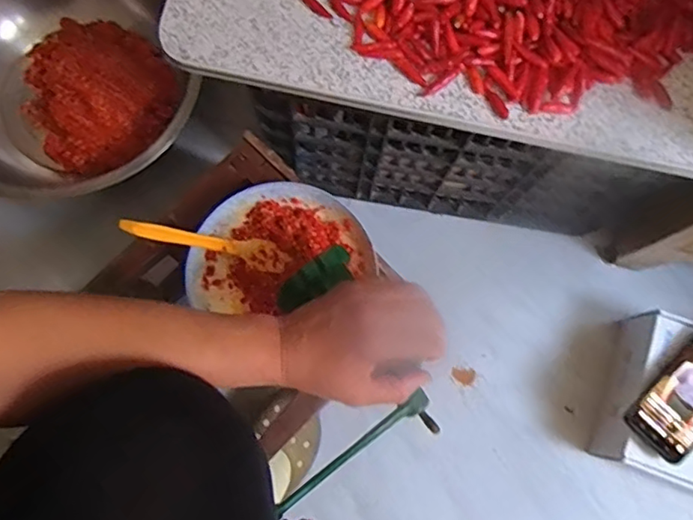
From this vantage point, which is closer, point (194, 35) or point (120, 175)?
point (194, 35)

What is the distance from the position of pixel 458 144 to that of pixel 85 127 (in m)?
0.52

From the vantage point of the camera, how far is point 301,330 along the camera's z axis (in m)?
0.45

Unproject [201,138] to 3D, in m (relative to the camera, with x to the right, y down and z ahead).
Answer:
(-0.235, -0.197, 0.924)

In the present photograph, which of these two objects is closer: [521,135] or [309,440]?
[521,135]

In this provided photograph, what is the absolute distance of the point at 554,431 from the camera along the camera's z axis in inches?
31.49

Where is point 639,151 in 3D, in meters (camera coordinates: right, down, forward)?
(0.282, -0.104, 0.556)

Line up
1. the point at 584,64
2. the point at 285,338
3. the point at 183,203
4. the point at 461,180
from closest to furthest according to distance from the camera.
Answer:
the point at 285,338
the point at 584,64
the point at 183,203
the point at 461,180

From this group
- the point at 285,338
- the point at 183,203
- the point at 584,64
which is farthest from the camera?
the point at 183,203

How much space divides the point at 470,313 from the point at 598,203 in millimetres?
222

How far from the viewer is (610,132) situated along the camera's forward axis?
557 millimetres

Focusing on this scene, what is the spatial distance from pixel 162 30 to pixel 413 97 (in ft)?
0.83

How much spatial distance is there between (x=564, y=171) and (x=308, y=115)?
30.1cm

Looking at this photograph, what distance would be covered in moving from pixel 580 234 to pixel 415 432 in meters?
0.37

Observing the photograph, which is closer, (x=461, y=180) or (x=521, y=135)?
(x=521, y=135)

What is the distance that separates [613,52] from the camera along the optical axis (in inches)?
21.58

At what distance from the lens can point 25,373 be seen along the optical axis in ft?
1.07

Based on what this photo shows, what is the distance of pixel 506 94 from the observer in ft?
1.82

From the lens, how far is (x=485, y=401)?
0.80 meters

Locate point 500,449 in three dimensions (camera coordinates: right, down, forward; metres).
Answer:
(0.210, 0.260, 0.788)

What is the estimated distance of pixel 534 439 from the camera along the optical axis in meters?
0.80

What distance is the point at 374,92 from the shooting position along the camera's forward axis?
55.5 cm

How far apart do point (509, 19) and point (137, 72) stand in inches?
21.35
